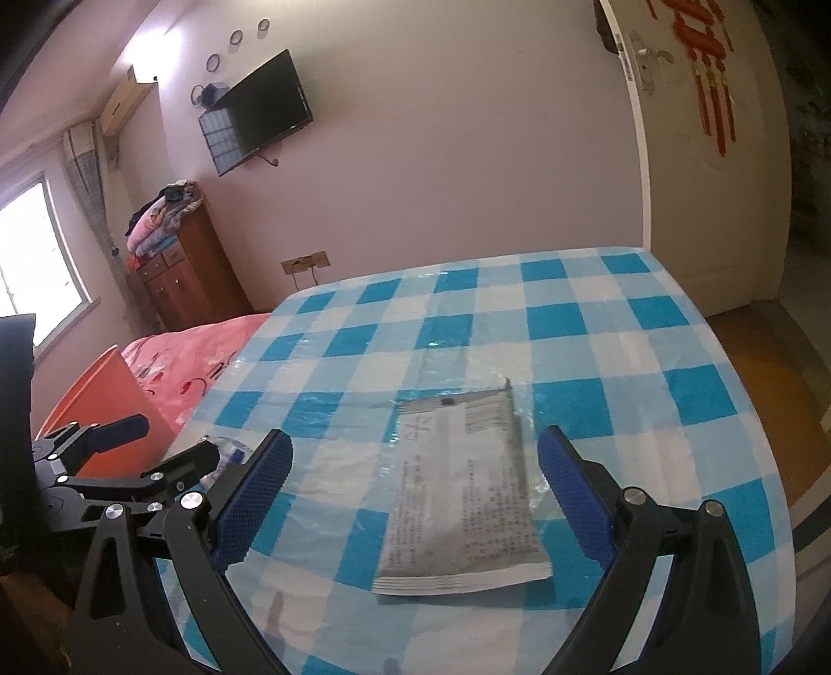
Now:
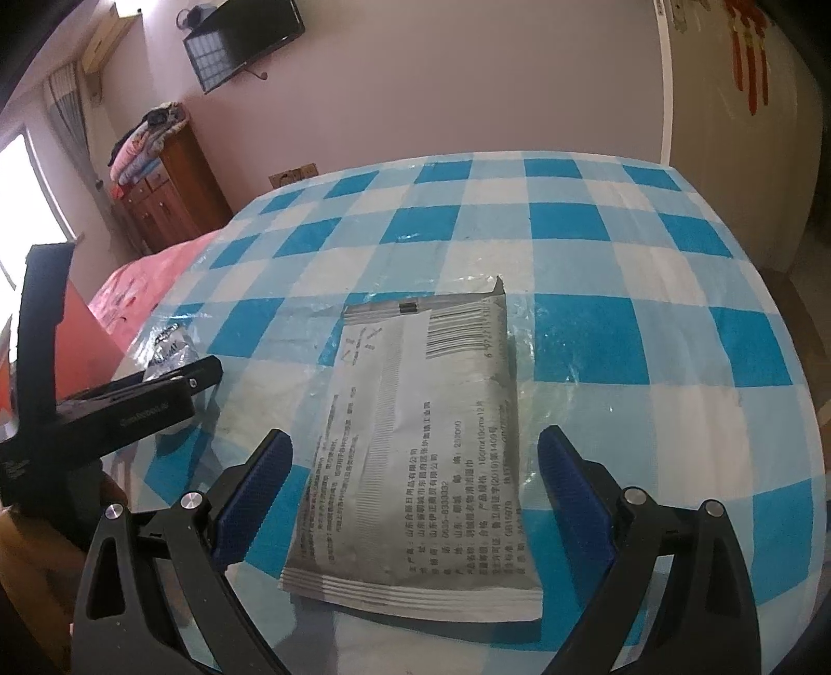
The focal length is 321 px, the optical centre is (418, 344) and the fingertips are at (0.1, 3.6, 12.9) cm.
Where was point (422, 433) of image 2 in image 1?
[469, 477]
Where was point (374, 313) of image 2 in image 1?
[423, 406]
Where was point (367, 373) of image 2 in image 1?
[427, 445]
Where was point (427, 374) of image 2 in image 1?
[468, 443]
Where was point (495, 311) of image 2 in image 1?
[506, 401]
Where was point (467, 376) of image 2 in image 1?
[493, 442]
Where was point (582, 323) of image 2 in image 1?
[566, 400]
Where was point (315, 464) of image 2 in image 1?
[397, 505]
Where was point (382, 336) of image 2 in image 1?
[434, 422]
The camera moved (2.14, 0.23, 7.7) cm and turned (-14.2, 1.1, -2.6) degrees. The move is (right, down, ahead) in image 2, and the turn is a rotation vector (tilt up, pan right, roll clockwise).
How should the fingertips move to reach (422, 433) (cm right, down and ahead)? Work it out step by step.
Match in image 1: (469, 477)
Lens distortion: too large to triangulate
Estimated depth ≈ 10.6 cm
Right of the camera = (x − centre x) × depth / focal length = (422 − 418) × 10.6 / 321 = 0.1 cm
Down from the camera = (y − centre y) × depth / focal length = (433 − 344) × 10.6 / 321 = 2.9 cm
Offset = (right, down, depth) − fingertips = (0.1, 2.9, 10.6) − (0.1, 3.6, 12.9) = (0.0, -0.7, -2.3) cm
Between the fingers? maybe
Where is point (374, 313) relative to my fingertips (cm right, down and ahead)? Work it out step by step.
Match in image 1: (423, 406)
Lens distortion: small
Corrected for the turn = (423, 406) rotated by (14.2, -1.1, 2.6) degrees = (416, 326)
Shift in x = 416 − 374 = 42 px
Pixels from centre = 416 − 418 = -2 px
Depth = (focal length × move right − pixels from centre × move ahead) / shift = (321 × 2.14 − (-2) × 7.7) / 42 = (686.94 − (-15.4)) / 42 = 702.34 / 42 = 16.7 cm
Right of the camera = (x − centre x) × depth / focal length = (374 − 418) × 16.7 / 321 = -2.3 cm
Down from the camera = (y − centre y) × depth / focal length = (313 − 344) × 16.7 / 321 = -1.6 cm
Offset = (right, down, depth) − fingertips = (-2.3, -1.6, 16.7) − (0.1, 3.6, 12.9) = (-2.4, -5.2, 3.8) cm
Between the fingers? no
